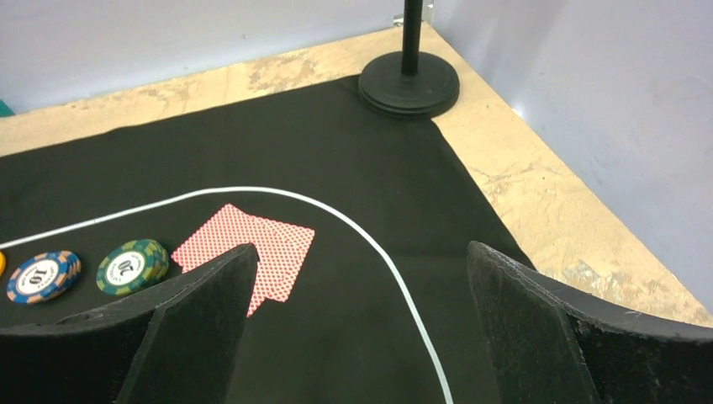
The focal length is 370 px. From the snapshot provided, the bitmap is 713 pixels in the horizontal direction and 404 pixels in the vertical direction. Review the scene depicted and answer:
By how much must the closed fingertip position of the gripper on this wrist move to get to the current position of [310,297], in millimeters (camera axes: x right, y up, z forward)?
(-35, -38, 111)

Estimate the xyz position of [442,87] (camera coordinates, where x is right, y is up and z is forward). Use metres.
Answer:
(0.082, 0.124, 0.378)

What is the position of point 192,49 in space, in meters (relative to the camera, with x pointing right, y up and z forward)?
(-0.209, 0.192, 0.442)

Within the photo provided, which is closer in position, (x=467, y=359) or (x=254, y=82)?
(x=467, y=359)

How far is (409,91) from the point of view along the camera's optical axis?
373 millimetres

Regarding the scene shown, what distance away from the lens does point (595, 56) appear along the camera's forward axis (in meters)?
0.296

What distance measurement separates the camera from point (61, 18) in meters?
0.378

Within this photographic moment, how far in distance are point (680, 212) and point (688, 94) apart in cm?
8.5

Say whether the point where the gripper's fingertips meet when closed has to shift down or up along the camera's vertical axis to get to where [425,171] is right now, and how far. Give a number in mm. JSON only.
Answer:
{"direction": "up", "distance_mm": 58}

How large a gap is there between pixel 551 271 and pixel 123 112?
0.449m

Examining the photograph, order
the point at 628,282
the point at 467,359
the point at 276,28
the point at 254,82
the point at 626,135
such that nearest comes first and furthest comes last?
1. the point at 467,359
2. the point at 628,282
3. the point at 626,135
4. the point at 254,82
5. the point at 276,28

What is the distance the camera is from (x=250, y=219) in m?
0.302

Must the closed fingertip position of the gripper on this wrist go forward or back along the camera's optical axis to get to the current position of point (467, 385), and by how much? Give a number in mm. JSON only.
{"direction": "forward", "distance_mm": 71}

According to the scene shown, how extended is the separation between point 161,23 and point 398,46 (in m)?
0.279

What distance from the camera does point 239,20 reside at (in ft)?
1.430

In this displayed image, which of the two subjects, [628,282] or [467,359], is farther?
[628,282]

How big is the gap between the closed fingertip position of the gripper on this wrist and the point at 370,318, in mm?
112

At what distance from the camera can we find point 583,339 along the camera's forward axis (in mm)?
71

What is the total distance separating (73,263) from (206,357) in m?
0.250

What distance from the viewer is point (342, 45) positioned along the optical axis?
46.2 centimetres

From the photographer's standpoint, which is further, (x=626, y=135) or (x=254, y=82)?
(x=254, y=82)

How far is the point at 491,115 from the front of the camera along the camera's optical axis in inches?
14.62

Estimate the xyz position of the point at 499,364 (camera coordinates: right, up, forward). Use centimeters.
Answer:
(4.3, -4.9, 11.3)

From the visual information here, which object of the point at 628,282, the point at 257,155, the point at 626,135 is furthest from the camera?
the point at 257,155

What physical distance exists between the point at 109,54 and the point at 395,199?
37.9 centimetres

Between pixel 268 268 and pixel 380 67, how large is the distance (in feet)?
0.823

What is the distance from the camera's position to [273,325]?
0.248 m
